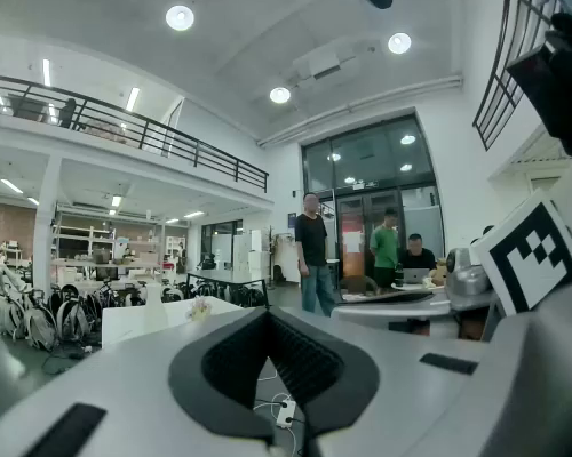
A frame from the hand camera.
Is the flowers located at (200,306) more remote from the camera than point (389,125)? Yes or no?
No.
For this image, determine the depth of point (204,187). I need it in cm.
358cm.
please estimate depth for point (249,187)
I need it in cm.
473cm.
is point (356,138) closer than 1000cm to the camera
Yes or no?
Yes.
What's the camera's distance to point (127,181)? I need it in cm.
268cm.
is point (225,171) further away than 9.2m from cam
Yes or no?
No.
